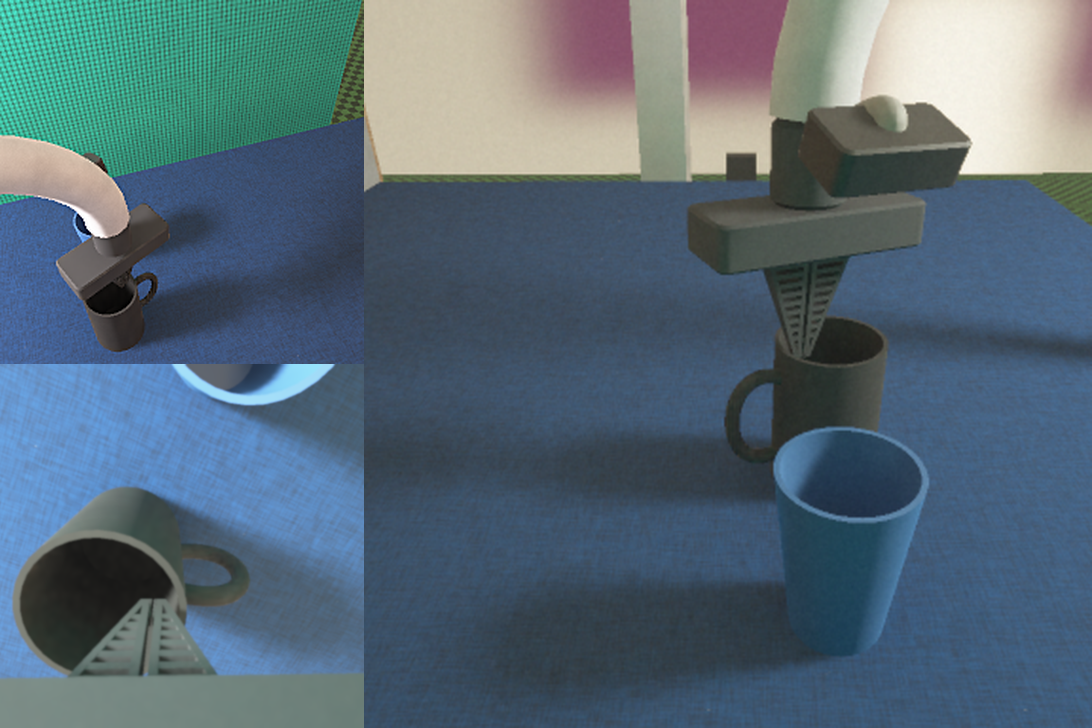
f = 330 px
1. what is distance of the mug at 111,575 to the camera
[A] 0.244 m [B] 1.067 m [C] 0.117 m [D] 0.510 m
[A]
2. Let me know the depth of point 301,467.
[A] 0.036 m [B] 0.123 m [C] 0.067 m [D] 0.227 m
[D]
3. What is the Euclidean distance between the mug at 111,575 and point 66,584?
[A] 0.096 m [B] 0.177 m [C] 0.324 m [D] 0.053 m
[D]
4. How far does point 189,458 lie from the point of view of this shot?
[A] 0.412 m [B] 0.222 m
[B]
